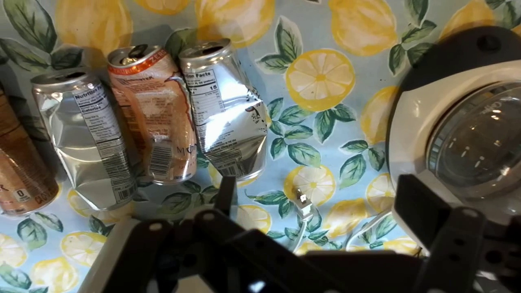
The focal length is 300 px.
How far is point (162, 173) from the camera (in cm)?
33.5
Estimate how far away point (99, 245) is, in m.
0.445
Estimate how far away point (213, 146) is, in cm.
33.4
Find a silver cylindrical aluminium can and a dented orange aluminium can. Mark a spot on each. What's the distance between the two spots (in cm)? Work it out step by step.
Silver cylindrical aluminium can: at (69, 94), depth ≈ 27.8 cm
Dented orange aluminium can: at (149, 88), depth ≈ 30.4 cm
Gap in the image plane ≈ 6.5 cm
Depth gap = 30.4 - 27.8 = 2.6 cm
Straight-line distance = √(gap in the image plane² + depth gap²) = √(6.5² + 2.6²) = 7.0 cm
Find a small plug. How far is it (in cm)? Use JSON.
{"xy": [303, 202], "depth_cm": 41.6}
